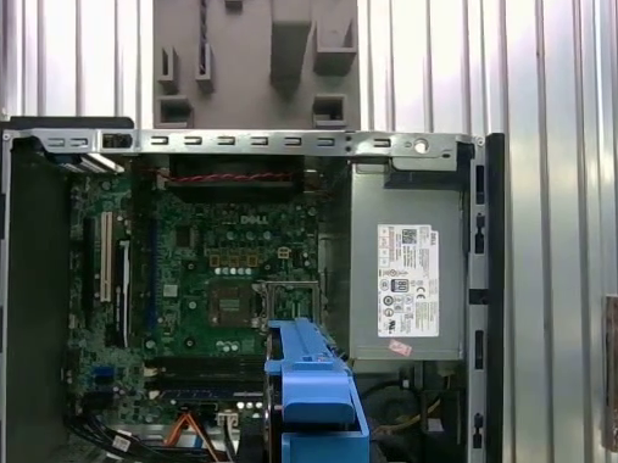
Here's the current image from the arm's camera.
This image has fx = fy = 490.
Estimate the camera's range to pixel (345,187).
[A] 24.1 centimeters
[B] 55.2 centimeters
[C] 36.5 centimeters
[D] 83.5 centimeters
C
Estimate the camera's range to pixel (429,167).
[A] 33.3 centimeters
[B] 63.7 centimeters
A
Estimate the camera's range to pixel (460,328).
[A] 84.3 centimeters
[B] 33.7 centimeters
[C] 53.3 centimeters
B
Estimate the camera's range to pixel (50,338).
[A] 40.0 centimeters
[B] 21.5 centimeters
A
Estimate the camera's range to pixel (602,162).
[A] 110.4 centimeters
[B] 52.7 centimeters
B
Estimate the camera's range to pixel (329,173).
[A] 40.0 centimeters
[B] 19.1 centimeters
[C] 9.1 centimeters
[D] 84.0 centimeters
A
